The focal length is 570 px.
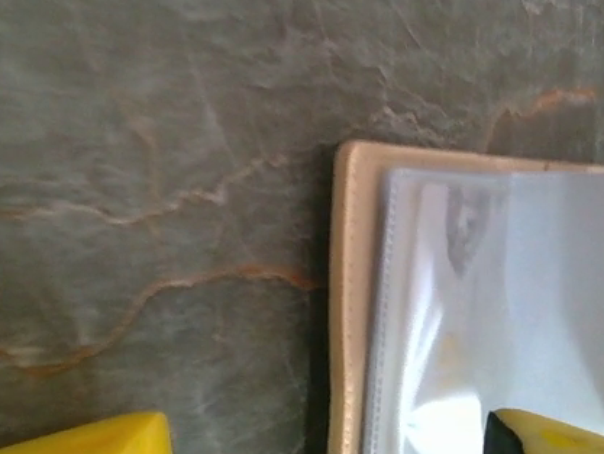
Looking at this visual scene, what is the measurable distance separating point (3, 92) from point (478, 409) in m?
0.137

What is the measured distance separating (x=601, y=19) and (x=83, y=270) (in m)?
0.209

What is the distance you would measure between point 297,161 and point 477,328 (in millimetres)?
72

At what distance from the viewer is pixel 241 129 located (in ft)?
0.341

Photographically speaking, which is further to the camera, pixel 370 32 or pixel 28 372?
pixel 370 32

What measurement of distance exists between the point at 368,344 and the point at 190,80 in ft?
0.216

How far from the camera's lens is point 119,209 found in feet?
0.294

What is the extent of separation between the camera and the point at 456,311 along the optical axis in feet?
0.466

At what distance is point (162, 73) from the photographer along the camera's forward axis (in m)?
0.092

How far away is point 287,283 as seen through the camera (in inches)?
4.58

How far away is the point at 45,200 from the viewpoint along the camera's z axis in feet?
0.268

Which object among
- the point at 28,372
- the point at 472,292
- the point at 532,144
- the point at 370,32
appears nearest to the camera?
the point at 28,372

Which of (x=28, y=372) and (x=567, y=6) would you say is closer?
(x=28, y=372)

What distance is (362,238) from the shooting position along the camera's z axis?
118 mm

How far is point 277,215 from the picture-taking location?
0.112 metres

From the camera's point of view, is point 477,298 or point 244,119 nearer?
point 244,119

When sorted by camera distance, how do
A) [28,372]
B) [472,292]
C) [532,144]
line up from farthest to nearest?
[532,144] > [472,292] > [28,372]

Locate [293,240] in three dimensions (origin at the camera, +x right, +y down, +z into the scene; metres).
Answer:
(-0.002, 0.003, 0.116)

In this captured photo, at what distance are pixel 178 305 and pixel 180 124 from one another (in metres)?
0.031

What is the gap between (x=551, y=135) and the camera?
19.2 centimetres

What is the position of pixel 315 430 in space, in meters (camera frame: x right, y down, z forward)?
(0.003, 0.046, 0.128)

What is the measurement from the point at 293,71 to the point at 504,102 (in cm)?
8.5

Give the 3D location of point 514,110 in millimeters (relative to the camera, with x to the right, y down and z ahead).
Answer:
(65, -35, 173)
